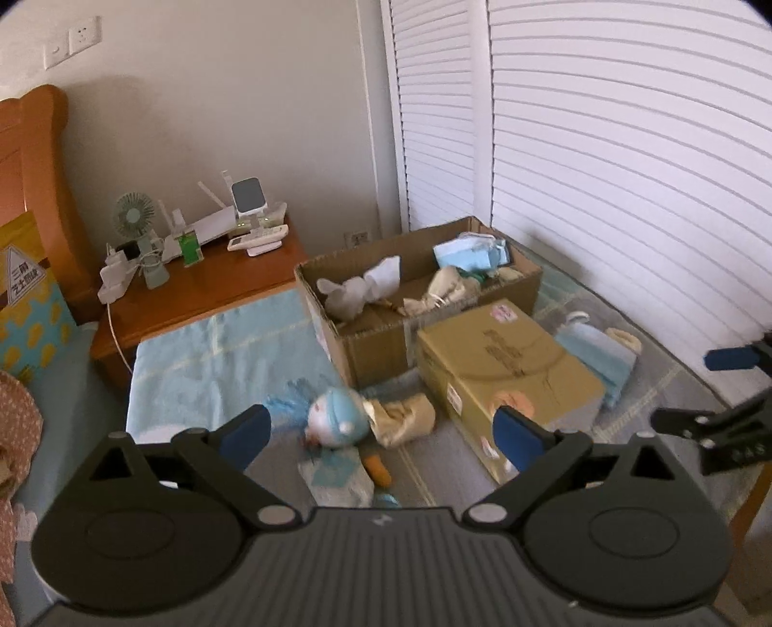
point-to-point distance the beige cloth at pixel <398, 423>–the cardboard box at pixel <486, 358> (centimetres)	8.2
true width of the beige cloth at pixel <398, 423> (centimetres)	3.4
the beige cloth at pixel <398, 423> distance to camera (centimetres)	26.3
